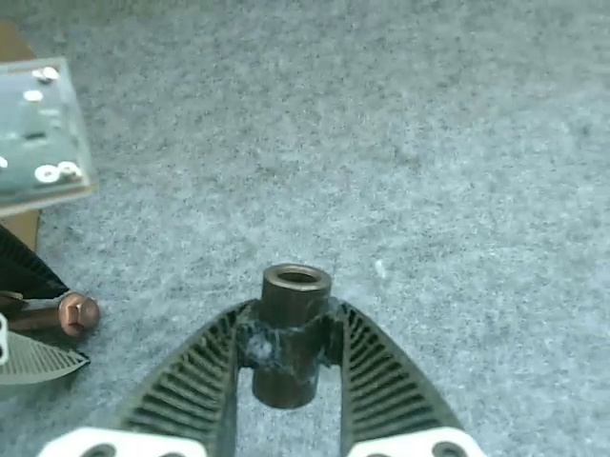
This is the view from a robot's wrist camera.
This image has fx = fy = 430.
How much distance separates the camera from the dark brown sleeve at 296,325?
The camera sees the dark brown sleeve at 296,325 at a depth of 10.5 centimetres.
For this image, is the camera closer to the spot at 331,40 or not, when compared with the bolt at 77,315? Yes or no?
no
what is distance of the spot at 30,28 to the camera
Relative to the camera, the spot at 30,28 sits at a depth of 30.0 centimetres.
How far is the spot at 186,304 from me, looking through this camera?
The z-distance from the camera to the spot at 186,304 is 20.5 centimetres.
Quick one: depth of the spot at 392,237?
Judging by eye, the spot at 392,237 is 20.9 centimetres from the camera.
